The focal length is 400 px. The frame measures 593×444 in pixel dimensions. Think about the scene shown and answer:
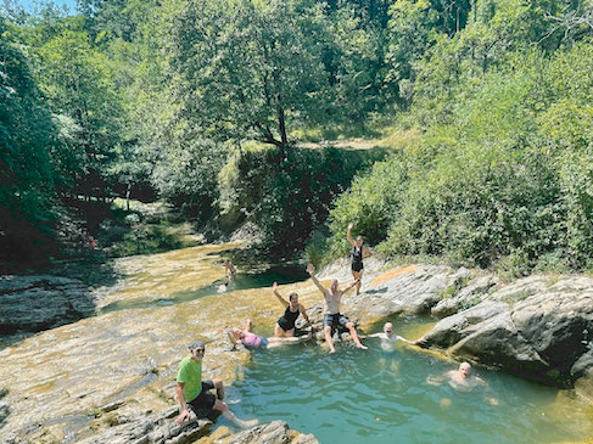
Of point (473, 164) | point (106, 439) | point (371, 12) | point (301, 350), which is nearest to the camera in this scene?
point (106, 439)

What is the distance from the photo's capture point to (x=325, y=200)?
24764 millimetres

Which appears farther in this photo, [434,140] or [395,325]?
[434,140]

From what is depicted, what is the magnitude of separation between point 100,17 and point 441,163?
3381 inches

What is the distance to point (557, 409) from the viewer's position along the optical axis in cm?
757

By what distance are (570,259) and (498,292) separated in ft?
6.86

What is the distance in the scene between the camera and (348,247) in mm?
17739

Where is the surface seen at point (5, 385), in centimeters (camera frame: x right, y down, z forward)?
(-646, 367, 918)

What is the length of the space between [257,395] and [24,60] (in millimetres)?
25977

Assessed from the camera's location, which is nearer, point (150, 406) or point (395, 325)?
point (150, 406)

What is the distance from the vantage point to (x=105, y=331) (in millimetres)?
12163

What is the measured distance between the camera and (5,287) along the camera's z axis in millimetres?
16768

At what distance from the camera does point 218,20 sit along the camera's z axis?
2183 cm

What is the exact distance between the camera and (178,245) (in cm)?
3107

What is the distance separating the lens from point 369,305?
42.3 ft

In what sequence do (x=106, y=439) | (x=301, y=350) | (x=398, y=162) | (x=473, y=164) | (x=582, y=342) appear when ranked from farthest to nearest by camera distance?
(x=398, y=162)
(x=473, y=164)
(x=301, y=350)
(x=582, y=342)
(x=106, y=439)

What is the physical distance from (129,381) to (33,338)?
4.86 m

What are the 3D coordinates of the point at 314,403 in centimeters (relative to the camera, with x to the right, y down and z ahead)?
(42, 400, 858)

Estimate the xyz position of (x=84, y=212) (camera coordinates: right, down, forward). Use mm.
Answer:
(-18164, -691, 36250)

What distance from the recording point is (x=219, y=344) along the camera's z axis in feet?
36.4

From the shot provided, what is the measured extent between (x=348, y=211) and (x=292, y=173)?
805cm

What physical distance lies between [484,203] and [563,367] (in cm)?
620
